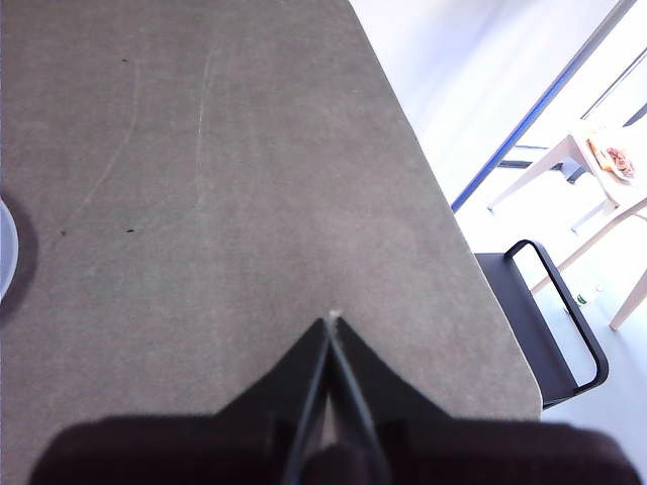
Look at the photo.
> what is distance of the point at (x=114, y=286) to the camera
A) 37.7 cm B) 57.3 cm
A
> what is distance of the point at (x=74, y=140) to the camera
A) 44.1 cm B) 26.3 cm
A
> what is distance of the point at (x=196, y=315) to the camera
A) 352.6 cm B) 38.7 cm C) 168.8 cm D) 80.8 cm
B
